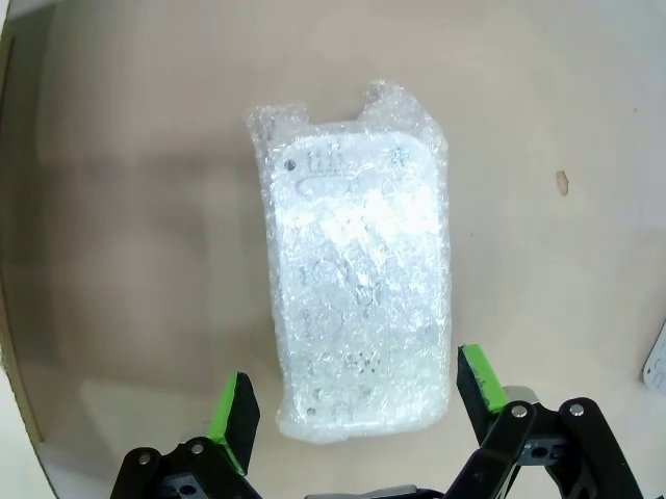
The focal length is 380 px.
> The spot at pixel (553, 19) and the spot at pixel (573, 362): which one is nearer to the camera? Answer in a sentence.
The spot at pixel (553, 19) sits closer.
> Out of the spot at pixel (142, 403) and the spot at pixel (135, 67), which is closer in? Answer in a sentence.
The spot at pixel (135, 67) is closer.
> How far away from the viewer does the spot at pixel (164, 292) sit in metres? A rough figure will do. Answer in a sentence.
The camera is 0.21 metres from the spot at pixel (164, 292).
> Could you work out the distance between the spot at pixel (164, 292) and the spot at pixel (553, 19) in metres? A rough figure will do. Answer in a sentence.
I'd say 0.31 metres.
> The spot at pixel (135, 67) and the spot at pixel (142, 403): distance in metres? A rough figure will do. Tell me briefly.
Somewhere around 0.22 metres.
